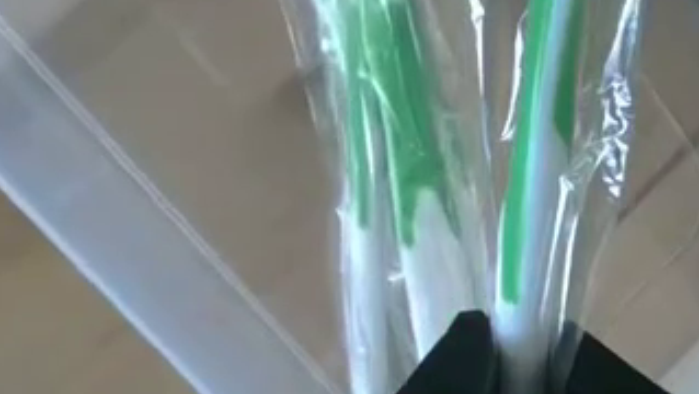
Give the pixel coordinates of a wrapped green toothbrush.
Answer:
[557,108]

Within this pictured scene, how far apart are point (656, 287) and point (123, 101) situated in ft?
0.49

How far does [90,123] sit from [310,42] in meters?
0.06

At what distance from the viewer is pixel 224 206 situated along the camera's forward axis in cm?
18.0

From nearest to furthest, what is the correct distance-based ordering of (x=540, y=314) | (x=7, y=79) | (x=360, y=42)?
(x=540, y=314) → (x=360, y=42) → (x=7, y=79)

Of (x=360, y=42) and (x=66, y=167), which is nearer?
(x=360, y=42)

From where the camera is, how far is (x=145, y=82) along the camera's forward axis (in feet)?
0.58

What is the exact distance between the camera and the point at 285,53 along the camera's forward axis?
17.9 centimetres

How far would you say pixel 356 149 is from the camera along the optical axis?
16.7 cm

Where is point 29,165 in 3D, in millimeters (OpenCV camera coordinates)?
(-73, -7, 176)

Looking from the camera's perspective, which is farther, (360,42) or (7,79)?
(7,79)

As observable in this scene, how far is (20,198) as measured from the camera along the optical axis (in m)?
0.18

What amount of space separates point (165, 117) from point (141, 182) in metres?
0.02

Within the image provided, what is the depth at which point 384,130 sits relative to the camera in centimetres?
14.9

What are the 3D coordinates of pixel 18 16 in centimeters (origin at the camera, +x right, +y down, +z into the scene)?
(-7.4, -4.1, 17.4)

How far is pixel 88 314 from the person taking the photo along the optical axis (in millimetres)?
179

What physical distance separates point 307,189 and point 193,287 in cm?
3.7

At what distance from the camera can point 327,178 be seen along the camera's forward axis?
0.595ft
